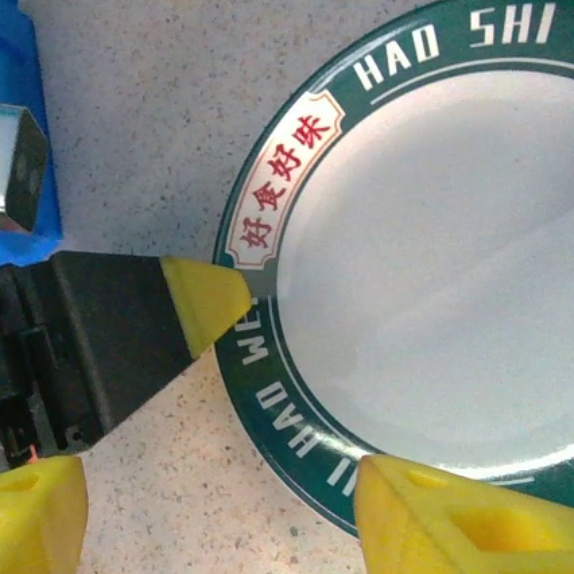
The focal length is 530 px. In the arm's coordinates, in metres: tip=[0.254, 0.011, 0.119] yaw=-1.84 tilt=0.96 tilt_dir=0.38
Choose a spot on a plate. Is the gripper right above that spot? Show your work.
Plate: at (430, 231)
Where the gripper would land: (436, 453)
Gap right in the picture ~ 0.006 m
Gap up in the picture ~ 0.075 m
Picture right, in the arm's axes = (cos(yaw), sin(yaw)) = (cos(-1.84), sin(-1.84)) = (-0.266, -0.964)
Picture up, in the arm's axes = (-sin(yaw), cos(yaw)) = (0.964, -0.266)
Move = gap right * picture right + gap up * picture up = 0.006 * (-0.266, -0.964) + 0.075 * (0.964, -0.266) = (0.071, -0.026) m
Target = tip + move = (0.254, 0.011) + (0.071, -0.026) = (0.325, -0.015) m
Distance to move = sqrt(0.071**2 + (-0.026)**2) = 0.076 m
Lined up (within 0.02 m)? 0.076 >= 0.02, so no
